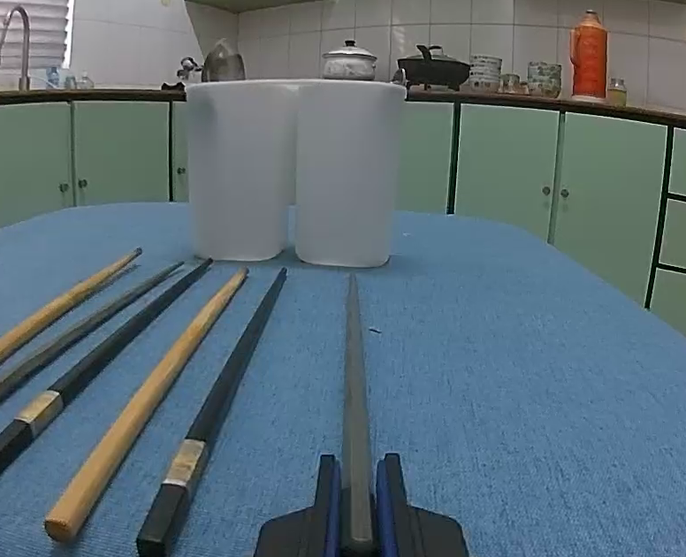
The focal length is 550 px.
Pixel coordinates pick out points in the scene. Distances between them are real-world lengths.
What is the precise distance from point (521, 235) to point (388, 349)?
368mm

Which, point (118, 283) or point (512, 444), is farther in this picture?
point (118, 283)

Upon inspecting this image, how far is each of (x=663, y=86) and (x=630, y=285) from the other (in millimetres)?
949

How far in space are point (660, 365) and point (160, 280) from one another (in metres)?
0.276

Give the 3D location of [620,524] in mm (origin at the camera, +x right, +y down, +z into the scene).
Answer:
(69, 60, 113)

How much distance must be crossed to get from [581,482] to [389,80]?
2589mm

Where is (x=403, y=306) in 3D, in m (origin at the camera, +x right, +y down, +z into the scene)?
(0.032, 0.014, 0.284)

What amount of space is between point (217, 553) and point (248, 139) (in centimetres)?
29.7

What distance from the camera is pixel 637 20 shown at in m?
1.879

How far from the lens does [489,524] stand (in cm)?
11.6

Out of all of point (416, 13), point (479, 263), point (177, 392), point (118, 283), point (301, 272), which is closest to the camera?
point (177, 392)

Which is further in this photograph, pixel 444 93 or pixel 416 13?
pixel 416 13

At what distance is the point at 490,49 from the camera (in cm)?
224.1

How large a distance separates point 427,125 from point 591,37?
678 millimetres

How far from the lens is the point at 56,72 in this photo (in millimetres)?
1961

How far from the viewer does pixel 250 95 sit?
0.347 meters

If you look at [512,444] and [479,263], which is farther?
[479,263]

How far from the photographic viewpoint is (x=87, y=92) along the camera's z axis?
1579 millimetres

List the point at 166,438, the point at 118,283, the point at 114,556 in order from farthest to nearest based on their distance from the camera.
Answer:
the point at 118,283 → the point at 166,438 → the point at 114,556

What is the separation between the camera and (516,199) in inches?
70.46

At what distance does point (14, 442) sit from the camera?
0.132m

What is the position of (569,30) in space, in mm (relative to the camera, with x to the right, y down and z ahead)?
(962, -1097, 2043)

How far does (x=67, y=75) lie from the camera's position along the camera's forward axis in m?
2.017
